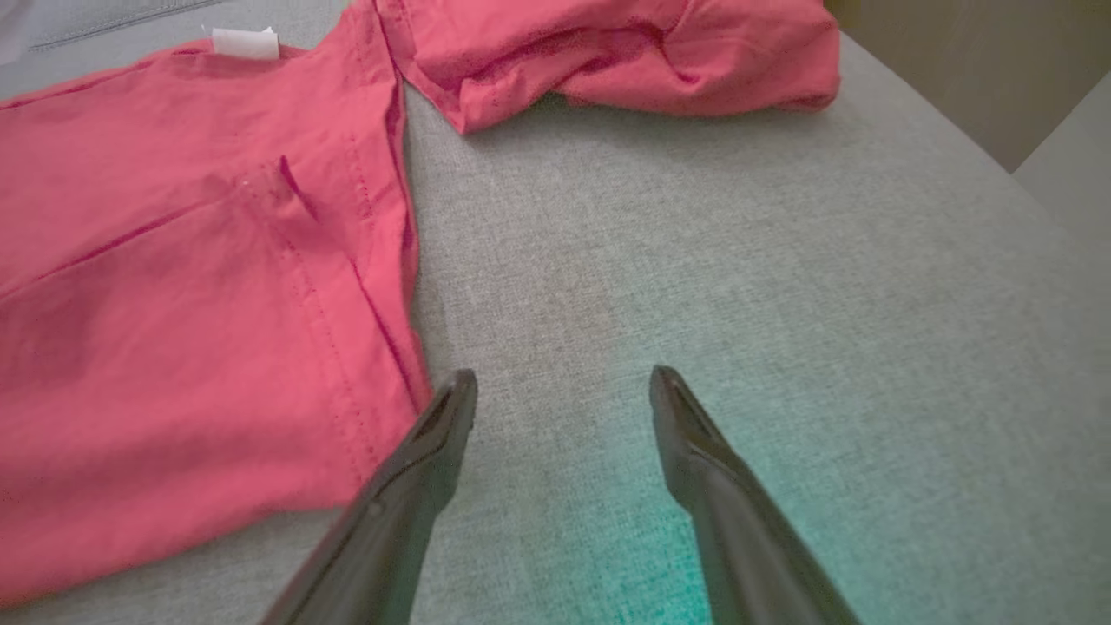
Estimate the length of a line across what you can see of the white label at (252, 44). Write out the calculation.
Actual span ≈ 2.8 cm
Endpoints: (213, 44), (279, 44)
Apparent span = 279 − 213 = 66 px
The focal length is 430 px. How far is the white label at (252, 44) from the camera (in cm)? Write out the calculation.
Distance = focal length × actual span ÷ apparent span = 430 × 2.8 ÷ 66 = 18.2 cm
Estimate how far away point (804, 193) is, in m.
0.153
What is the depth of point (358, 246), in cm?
12.9
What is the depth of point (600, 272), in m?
0.135
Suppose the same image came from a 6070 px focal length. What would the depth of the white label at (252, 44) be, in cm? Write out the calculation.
Distance = focal length × actual span ÷ apparent span = 6070 × 2.8 ÷ 66 = 257.5 cm
